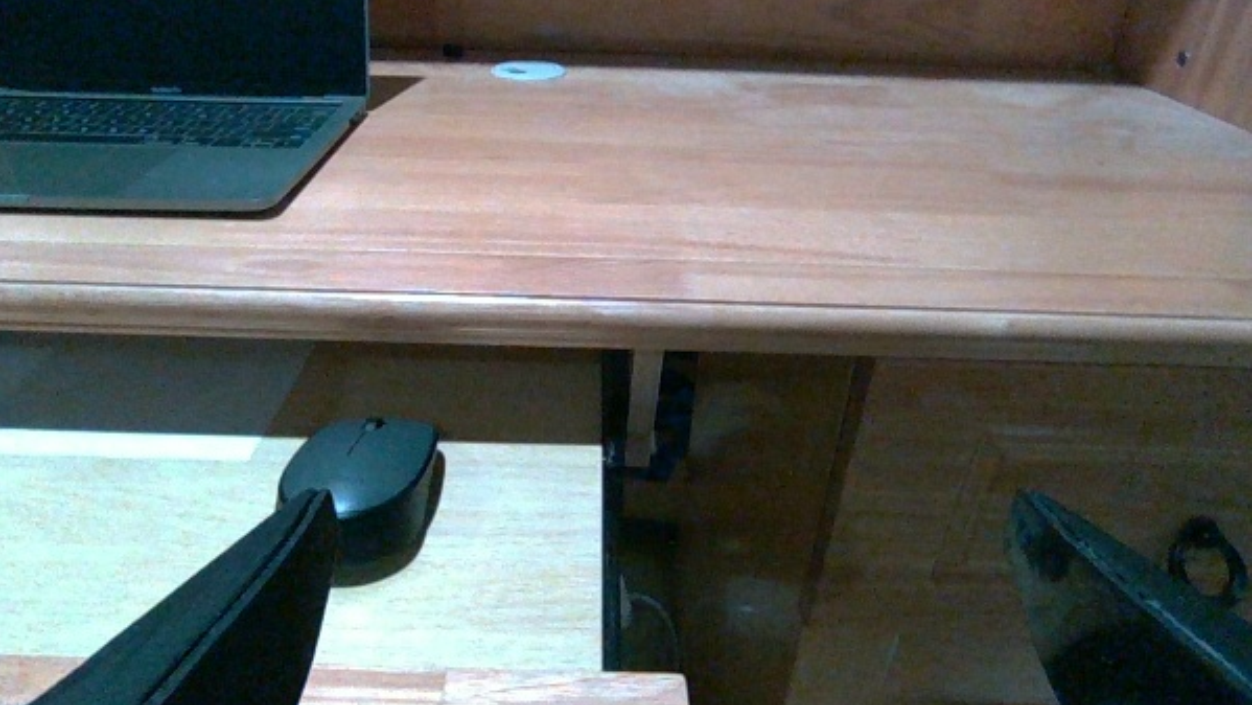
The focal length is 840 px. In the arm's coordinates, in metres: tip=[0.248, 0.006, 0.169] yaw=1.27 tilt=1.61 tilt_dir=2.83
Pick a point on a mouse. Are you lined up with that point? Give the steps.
Mouse: pixel (358, 482)
Going straight down, the gripper lands: below the picture
Error right in the picture ≈ -0.099 m
Error up in the picture ≈ 0.180 m
Picture right, in the arm's axes = (cos(yaw), sin(yaw)) = (cos(1.27), sin(1.27)) = (0.296, 0.955)
Picture up, in the arm's axes = (-sin(yaw), cos(yaw)) = (-0.955, 0.296)
Move = error right × picture right + error up × picture up = -0.099 × (0.296, 0.955) + 0.180 × (-0.955, 0.296) = (-0.201, -0.041) m
Target = tip + move = (0.248, 0.006) + (-0.201, -0.041) = (0.047, -0.035) m
Distance to move = √((-0.201)² + (-0.041)²) = 0.205 m
Lined up (within 0.02 m)? 0.205 ≥ 0.02, so no
